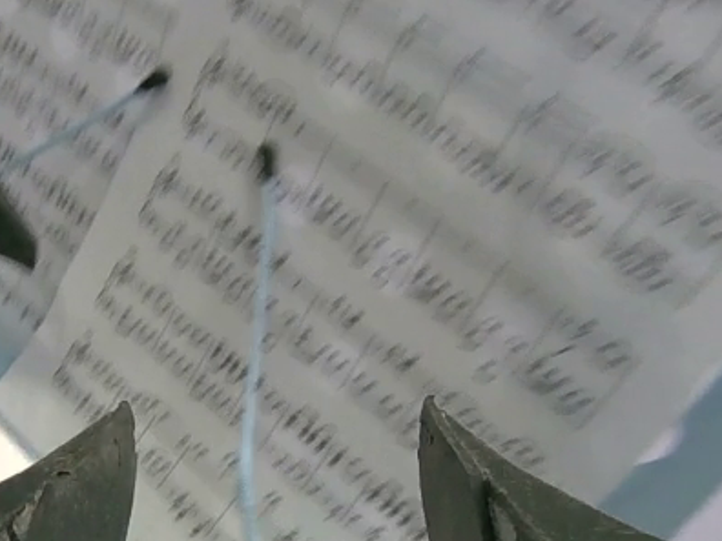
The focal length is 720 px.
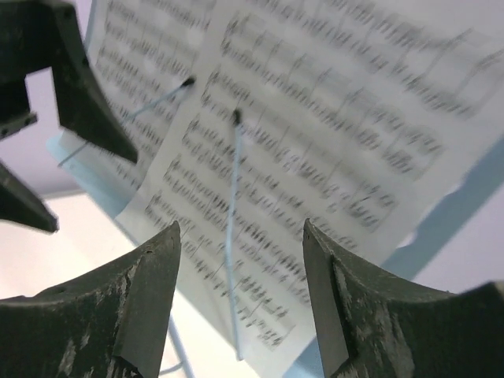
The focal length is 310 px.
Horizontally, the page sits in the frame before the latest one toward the right.
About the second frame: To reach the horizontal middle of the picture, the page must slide left.
